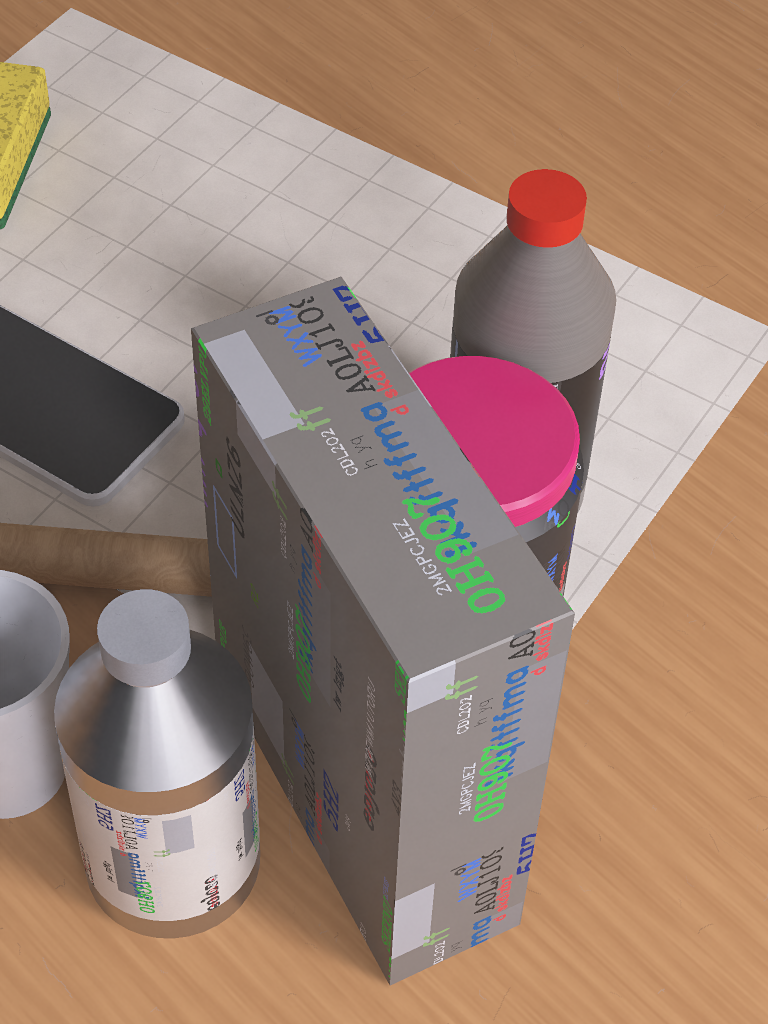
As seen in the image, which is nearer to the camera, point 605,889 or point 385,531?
point 385,531

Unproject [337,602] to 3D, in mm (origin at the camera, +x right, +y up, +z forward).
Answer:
(-15, -28, 606)

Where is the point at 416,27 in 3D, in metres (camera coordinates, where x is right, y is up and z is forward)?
(0.018, 0.272, 1.086)

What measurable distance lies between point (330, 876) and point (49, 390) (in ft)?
0.92

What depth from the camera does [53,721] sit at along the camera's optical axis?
73.0 centimetres

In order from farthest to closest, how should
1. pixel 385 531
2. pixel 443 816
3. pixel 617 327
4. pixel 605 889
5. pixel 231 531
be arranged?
pixel 617 327, pixel 605 889, pixel 231 531, pixel 443 816, pixel 385 531

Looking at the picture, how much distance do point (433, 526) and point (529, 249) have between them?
0.613 ft

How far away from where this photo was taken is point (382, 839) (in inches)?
26.01

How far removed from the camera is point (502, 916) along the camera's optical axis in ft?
2.40

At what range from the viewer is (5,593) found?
2.431 ft

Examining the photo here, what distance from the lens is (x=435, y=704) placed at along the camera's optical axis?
22.98 inches

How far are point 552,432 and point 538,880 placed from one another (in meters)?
0.18

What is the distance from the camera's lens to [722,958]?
74.1 cm

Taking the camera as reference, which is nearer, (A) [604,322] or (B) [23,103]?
(A) [604,322]

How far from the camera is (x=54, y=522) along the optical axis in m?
0.86

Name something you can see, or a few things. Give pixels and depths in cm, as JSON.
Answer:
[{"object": "box", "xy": [377, 623], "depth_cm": 57.8}]

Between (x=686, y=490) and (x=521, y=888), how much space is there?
0.780 feet

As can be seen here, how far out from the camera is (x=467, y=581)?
58.9 cm
